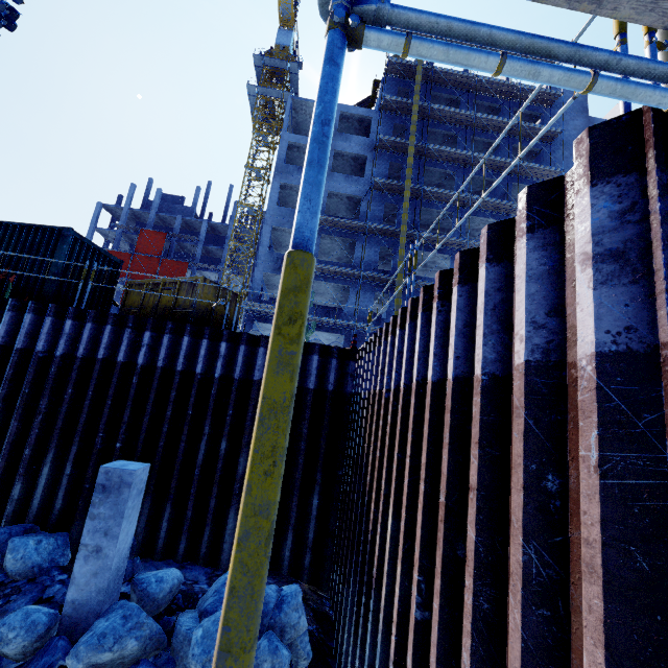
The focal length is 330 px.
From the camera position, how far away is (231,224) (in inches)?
2048

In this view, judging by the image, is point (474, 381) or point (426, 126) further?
point (426, 126)

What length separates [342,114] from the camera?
30.4m

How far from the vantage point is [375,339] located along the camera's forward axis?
23.2ft

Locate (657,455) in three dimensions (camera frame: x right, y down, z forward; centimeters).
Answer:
(127, 48, 132)

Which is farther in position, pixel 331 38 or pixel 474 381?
pixel 474 381

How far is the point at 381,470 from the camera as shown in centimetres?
511

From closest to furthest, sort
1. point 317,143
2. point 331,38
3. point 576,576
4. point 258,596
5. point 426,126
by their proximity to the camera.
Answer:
1. point 258,596
2. point 317,143
3. point 331,38
4. point 576,576
5. point 426,126

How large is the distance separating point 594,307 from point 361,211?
2810 centimetres

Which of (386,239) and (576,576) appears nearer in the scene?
(576,576)

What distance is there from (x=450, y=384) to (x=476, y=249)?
4.21 ft

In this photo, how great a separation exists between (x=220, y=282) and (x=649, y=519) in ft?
127

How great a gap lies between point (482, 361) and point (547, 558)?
4.06ft

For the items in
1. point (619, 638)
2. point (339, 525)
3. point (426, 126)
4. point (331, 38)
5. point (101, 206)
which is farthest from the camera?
point (101, 206)

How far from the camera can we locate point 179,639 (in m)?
5.07

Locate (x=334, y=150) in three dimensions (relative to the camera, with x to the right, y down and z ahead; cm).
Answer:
(5, -1584, 2888)

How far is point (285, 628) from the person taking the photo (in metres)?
5.00

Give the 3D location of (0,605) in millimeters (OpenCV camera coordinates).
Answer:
(-6193, 5050, 6203)

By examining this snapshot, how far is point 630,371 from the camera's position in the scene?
143cm

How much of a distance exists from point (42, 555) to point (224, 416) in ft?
14.7

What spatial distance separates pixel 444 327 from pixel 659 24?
101 inches

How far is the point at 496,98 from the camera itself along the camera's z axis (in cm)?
3139

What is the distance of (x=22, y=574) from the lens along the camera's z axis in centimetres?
676
